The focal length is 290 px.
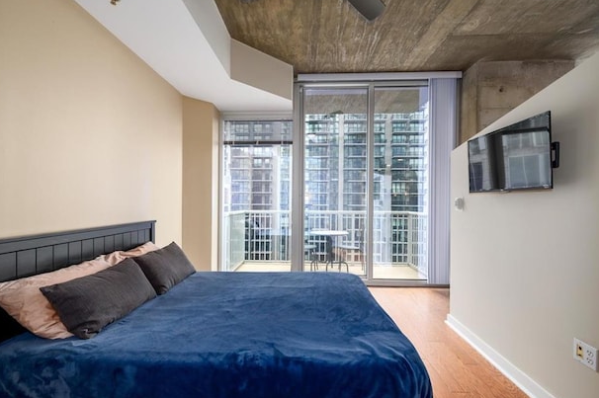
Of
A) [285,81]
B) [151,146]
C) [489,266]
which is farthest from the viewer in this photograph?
[285,81]

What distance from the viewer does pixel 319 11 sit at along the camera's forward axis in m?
2.68

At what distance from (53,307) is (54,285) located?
107 millimetres

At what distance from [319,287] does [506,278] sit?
4.40 ft

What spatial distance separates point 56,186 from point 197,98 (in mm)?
2259

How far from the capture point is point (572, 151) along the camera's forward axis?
1.58 m

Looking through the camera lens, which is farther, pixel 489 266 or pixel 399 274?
pixel 399 274

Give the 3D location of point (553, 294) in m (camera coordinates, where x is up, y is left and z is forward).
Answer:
(-0.56, -1.47, 1.70)

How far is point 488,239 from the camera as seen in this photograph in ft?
7.63

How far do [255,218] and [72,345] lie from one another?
3.42 m

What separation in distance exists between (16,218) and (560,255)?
2.98 metres

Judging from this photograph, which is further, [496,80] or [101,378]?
[496,80]

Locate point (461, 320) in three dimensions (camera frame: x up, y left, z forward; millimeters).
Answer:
(-1121, -1488, 2690)

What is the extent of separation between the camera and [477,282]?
2.46m

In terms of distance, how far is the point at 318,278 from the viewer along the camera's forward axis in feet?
7.68

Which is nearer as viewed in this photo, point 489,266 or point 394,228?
point 489,266

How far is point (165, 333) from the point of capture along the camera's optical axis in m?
1.38

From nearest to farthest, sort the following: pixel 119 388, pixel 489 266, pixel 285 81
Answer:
1. pixel 119 388
2. pixel 489 266
3. pixel 285 81

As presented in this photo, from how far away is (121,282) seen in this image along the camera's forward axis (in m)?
1.69

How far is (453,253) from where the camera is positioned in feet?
9.62

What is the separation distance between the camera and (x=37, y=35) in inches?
64.2

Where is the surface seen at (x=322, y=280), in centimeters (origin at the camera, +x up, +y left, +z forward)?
(-65, -18, 229)

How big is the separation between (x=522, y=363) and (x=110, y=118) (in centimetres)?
343
